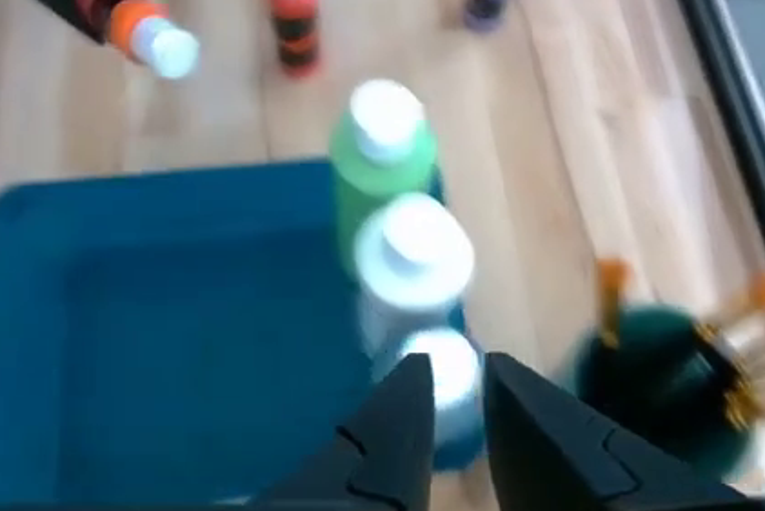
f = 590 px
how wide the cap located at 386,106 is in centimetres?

Somewhere near 3.0 centimeters.

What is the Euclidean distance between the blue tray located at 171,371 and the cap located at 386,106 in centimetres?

Straight line: 22.2 centimeters.

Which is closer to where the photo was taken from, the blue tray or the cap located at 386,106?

The closer one is the cap.

